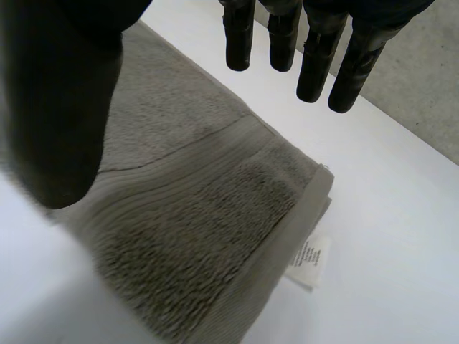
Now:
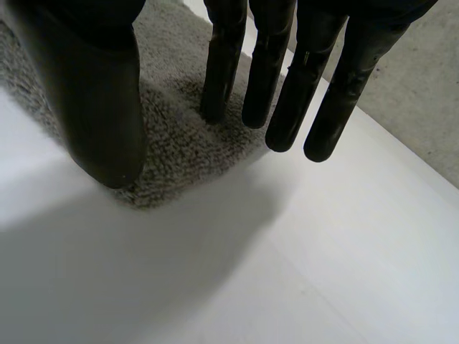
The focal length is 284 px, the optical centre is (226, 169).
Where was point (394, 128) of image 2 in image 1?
[380, 101]
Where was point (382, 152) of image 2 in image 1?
[354, 129]
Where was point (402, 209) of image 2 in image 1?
[356, 190]
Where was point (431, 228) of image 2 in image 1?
[389, 206]
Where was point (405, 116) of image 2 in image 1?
[390, 87]
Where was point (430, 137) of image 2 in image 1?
[417, 108]
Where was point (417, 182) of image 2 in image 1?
[390, 158]
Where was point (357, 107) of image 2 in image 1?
hidden
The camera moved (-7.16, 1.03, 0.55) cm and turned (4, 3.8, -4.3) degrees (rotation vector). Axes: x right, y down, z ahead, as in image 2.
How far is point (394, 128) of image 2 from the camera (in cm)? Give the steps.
Same point in image 1: (380, 101)
Lens distortion: small
Without the rotation = (380, 101) rotated by (-4, -3.8, 4.3) degrees = (358, 134)
Parallax in x = 358 - 394 = -36 px
Pixels from centre = 358 - 226 = 132 px
Depth = (focal length * move right - pixels from centre * move ahead) / parallax = (284 * (-7.16) - 132 * 0.55) / (-36) = (-2033.44 - 72.6) / (-36) = -2106.04 / (-36) = 58.5 cm
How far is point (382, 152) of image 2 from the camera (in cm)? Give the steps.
Same point in image 1: (354, 129)
Lens distortion: small
Without the rotation = (354, 129) rotated by (-4, -3.8, 4.3) degrees = (333, 159)
Parallax in x = 333 - 382 = -49 px
Pixels from centre = 333 - 226 = 107 px
Depth = (focal length * move right - pixels from centre * move ahead) / parallax = (284 * (-7.16) - 107 * 0.55) / (-49) = (-2033.44 - 58.85) / (-49) = -2092.29 / (-49) = 42.7 cm
